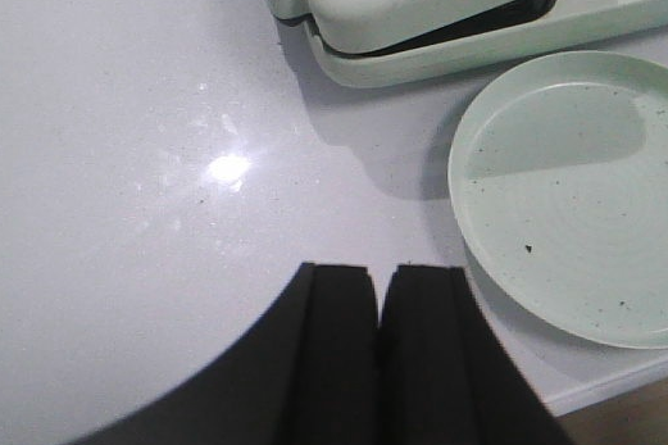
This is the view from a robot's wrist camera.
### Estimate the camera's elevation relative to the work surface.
13.1 inches

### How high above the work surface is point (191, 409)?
10.2 inches

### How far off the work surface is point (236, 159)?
0.0 inches

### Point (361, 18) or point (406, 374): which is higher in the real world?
point (406, 374)

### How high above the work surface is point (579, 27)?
1.8 inches

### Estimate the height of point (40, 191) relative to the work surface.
0.0 inches

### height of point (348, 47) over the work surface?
2.8 inches

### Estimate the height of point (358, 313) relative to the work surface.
9.3 inches

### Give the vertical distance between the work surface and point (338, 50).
2.6 inches

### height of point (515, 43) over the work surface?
1.8 inches

